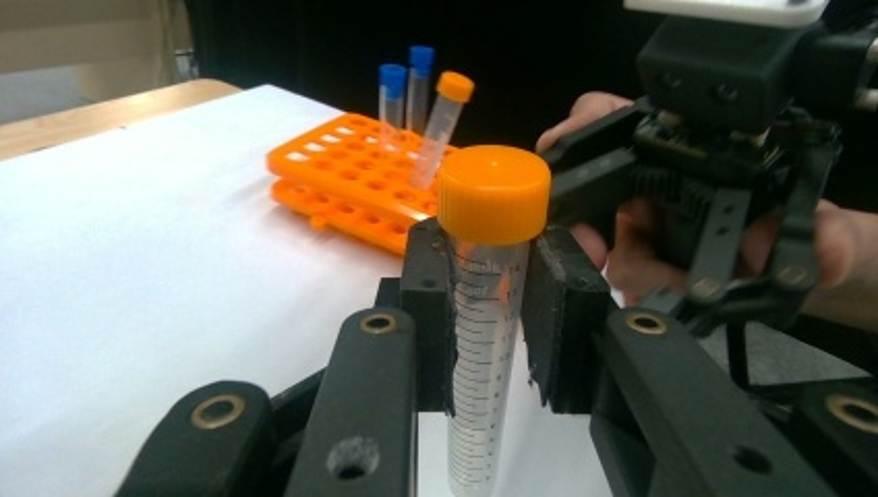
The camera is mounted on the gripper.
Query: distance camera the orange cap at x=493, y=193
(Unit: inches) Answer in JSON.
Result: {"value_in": 3}
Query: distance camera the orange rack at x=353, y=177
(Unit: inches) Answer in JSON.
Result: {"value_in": 13}
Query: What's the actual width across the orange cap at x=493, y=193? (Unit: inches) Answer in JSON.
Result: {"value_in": 1}
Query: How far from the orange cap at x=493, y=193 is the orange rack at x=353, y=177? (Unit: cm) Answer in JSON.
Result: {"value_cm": 26}
